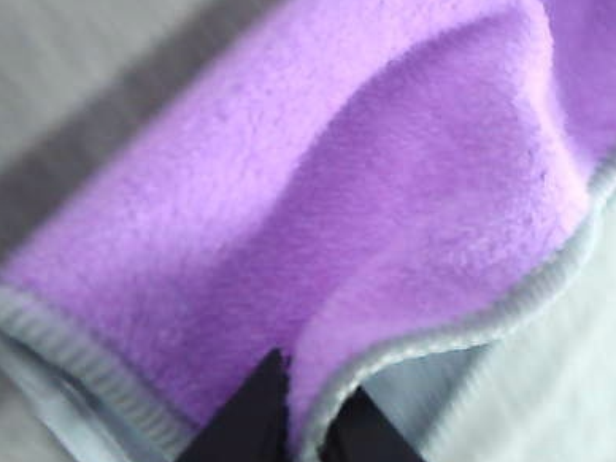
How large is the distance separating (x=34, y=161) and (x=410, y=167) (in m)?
0.076

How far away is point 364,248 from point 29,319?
65mm

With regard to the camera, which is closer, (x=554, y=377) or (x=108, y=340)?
(x=108, y=340)

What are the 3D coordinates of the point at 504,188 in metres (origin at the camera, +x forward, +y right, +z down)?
(0.150, 0.041, -0.009)

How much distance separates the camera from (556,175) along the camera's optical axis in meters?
0.153

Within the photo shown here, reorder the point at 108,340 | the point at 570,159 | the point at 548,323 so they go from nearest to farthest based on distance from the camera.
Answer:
the point at 108,340, the point at 570,159, the point at 548,323

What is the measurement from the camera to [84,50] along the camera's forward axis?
12.7cm

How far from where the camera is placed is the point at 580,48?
19.8 centimetres

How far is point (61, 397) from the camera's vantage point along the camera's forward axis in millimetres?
128

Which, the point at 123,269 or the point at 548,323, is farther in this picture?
the point at 548,323

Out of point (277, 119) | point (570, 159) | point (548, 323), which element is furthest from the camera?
point (548, 323)

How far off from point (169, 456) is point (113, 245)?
38 millimetres

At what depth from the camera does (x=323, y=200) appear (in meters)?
0.148

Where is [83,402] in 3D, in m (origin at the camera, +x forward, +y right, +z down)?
(0.129, -0.040, 0.030)

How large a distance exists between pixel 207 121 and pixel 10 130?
3.6 centimetres

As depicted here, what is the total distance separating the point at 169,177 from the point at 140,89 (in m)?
0.018

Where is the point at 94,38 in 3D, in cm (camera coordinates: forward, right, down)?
(12.8, -3.8, -3.5)

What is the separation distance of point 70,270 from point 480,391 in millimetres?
152

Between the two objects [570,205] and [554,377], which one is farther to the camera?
[554,377]

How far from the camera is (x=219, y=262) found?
0.137 m

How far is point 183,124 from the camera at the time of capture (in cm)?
13.7

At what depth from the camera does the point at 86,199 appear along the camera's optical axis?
129 millimetres

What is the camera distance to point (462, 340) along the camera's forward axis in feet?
0.396
